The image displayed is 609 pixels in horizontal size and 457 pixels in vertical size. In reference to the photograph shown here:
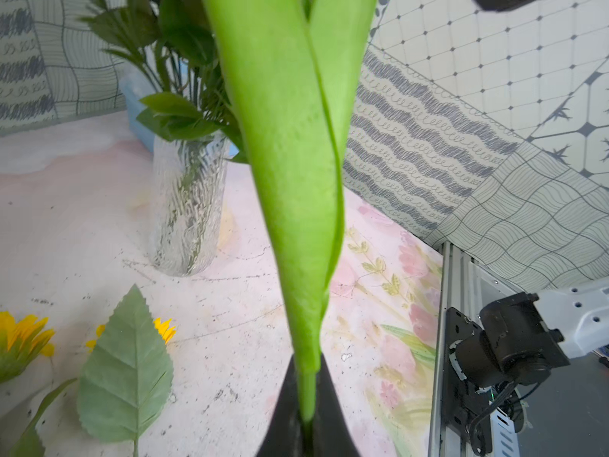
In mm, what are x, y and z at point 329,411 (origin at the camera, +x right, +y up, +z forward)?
(7, -45, 68)

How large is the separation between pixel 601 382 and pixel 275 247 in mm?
804

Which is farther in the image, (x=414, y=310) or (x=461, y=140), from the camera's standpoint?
(x=461, y=140)

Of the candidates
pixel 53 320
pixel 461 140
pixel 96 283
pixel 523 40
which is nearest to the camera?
pixel 53 320

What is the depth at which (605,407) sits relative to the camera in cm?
47.7

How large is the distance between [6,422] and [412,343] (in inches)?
18.18

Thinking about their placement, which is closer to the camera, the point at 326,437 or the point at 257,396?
the point at 326,437

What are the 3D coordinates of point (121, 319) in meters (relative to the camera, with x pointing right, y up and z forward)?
(-0.161, -0.075, 0.230)

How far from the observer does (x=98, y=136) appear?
43.5 centimetres

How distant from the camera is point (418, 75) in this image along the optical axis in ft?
1.675

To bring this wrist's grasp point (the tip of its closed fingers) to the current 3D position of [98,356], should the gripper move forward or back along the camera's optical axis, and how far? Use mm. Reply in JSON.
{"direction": "forward", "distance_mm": 128}

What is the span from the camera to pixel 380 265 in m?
0.500

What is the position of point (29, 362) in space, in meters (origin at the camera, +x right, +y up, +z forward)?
(-0.236, -0.108, 0.225)

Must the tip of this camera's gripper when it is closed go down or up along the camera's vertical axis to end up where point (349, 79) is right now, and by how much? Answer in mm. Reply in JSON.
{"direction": "up", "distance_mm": 81}

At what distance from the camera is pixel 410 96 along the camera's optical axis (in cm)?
53.5

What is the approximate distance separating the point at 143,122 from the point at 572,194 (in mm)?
706

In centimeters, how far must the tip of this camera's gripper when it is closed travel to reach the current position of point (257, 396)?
23.8

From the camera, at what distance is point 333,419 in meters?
0.066

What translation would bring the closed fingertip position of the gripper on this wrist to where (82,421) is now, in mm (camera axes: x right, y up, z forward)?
(-181, -98, 117)

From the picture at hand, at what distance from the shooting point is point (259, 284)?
37.8 centimetres

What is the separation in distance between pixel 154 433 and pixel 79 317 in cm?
13.6

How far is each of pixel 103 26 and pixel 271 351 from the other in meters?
0.337

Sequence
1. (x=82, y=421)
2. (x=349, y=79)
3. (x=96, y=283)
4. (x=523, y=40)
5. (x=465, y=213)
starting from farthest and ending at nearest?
1. (x=465, y=213)
2. (x=523, y=40)
3. (x=96, y=283)
4. (x=82, y=421)
5. (x=349, y=79)

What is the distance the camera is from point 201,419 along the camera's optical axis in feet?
0.857

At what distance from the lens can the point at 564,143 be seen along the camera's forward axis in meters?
0.457

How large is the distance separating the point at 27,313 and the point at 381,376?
0.413 meters

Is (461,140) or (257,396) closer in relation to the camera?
(257,396)
